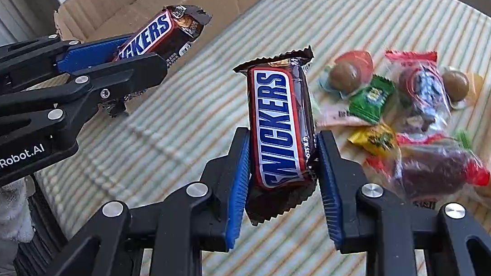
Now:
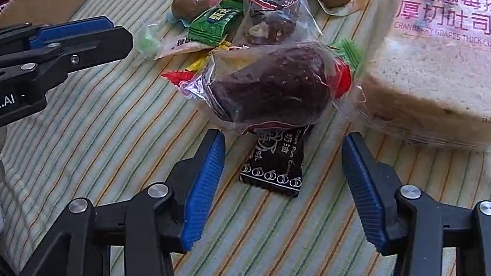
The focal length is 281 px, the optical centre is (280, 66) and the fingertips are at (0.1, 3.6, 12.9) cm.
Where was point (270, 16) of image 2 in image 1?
[426, 113]
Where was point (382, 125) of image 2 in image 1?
[482, 200]
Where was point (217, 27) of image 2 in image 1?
[375, 107]
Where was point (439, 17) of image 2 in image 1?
out of view
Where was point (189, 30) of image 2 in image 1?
[350, 105]
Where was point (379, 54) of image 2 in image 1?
out of view
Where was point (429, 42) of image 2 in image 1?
out of view
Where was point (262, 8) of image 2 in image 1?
[421, 105]
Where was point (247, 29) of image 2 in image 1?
[404, 117]
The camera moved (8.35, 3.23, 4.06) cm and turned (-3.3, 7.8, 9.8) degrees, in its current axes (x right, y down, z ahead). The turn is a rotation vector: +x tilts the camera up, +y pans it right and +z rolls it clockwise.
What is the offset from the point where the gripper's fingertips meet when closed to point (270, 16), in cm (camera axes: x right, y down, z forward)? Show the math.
Same point in image 1: (426, 113)
Lens distortion: too large to triangulate
Depth ≈ 14.5 cm
Right of the camera = (x − centre x) × depth / focal length = (270 − 280) × 14.5 / 281 = -0.5 cm
Down from the camera = (y − centre y) × depth / focal length = (16 − 66) × 14.5 / 281 = -2.6 cm
Offset = (right, down, depth) − fingertips = (-0.5, -2.6, 14.5) − (0.1, 3.6, 12.9) = (-0.6, -6.2, 1.6) cm
Would the fingertips close on that exact spot? no
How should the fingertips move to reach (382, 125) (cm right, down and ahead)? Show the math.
Same point in image 1: (482, 200)
Lens distortion: too large to triangulate
Depth ≈ 11.4 cm
Right of the camera ≈ 4.4 cm
Down from the camera ≈ 2.6 cm
Offset = (right, down, depth) − fingertips = (4.4, 2.6, 11.4) − (0.1, 3.6, 12.9) = (4.3, -1.0, -1.5) cm
Would the fingertips close on that exact spot? maybe
